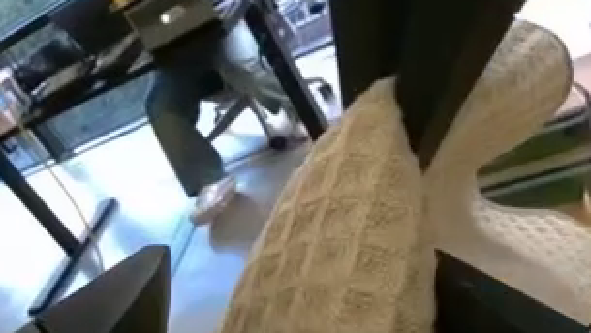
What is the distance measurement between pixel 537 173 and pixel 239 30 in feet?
5.788

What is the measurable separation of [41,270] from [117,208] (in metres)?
0.437

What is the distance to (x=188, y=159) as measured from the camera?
2410 mm

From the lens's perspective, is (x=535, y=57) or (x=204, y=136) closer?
(x=535, y=57)

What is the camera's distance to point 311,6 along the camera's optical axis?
2.176m

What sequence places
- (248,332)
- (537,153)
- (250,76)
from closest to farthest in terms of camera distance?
1. (248,332)
2. (537,153)
3. (250,76)

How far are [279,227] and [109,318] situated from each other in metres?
0.037

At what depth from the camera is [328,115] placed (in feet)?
7.399

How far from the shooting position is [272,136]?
8.299 feet

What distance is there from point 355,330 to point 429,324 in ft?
0.040

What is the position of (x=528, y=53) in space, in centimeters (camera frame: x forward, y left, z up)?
(14.2, -5.1, 2.5)

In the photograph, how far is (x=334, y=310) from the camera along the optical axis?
0.089 metres

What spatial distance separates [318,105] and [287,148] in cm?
49.8

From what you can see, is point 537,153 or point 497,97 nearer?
point 497,97

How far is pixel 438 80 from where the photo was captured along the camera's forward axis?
0.108 metres

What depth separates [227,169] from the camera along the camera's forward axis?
263.7cm

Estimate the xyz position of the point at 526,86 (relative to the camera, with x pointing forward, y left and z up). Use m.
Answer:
(0.140, -0.049, 0.017)

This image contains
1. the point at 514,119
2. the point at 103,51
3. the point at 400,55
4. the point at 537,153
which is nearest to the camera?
the point at 400,55

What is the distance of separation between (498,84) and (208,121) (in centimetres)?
247.3

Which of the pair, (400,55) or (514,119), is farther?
(514,119)

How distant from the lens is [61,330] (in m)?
0.070

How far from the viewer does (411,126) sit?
11.1 cm

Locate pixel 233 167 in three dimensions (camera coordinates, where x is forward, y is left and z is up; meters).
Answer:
(2.607, 0.263, -0.004)
